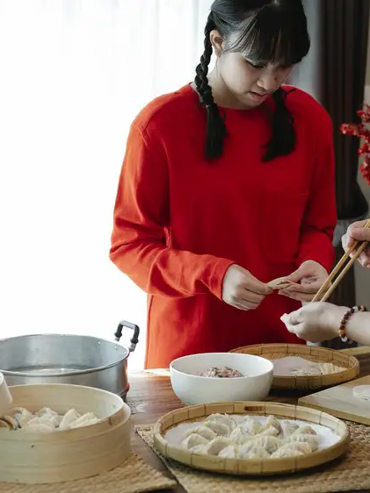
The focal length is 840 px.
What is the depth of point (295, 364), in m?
2.062
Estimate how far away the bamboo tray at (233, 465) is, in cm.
144.0
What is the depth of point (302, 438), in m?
1.463
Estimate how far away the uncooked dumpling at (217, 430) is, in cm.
152.1
